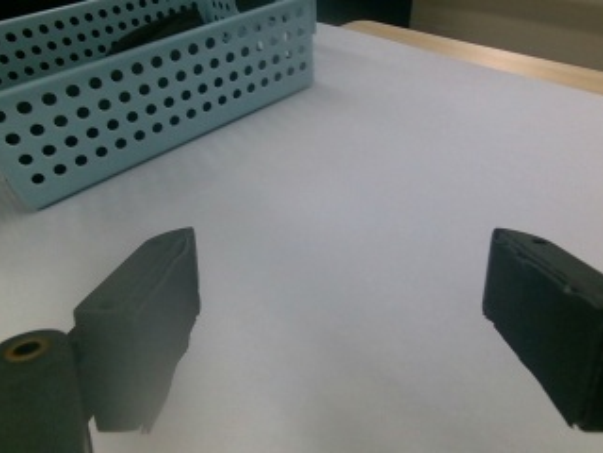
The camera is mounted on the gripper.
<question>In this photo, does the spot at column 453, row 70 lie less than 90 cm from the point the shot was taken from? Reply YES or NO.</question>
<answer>YES</answer>
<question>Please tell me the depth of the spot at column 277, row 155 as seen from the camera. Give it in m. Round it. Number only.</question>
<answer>0.31</answer>
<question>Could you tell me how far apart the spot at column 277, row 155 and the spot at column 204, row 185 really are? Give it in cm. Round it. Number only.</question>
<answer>6</answer>
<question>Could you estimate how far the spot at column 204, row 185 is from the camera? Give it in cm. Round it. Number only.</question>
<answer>30</answer>
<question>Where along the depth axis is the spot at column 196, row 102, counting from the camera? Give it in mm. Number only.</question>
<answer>325</answer>
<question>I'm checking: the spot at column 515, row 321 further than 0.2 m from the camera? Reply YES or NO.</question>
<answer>NO</answer>
